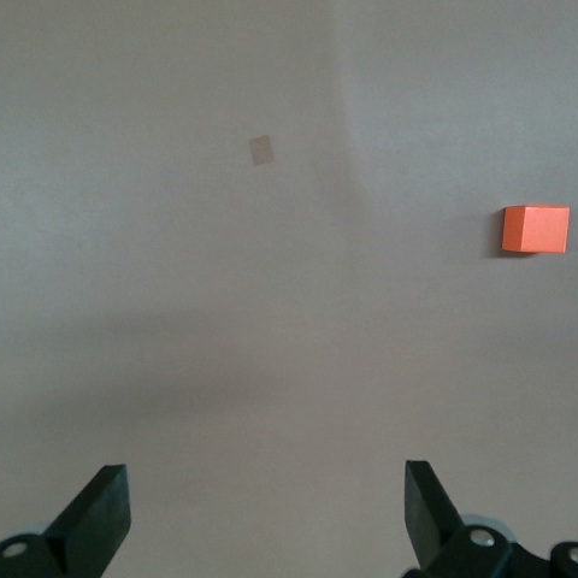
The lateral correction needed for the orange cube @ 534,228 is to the right.
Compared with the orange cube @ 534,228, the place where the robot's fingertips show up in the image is lower.
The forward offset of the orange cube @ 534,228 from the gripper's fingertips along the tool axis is 34 cm.
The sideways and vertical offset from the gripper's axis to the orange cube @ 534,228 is 26 cm right and 10 cm up.
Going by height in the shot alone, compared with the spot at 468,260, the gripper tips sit lower.
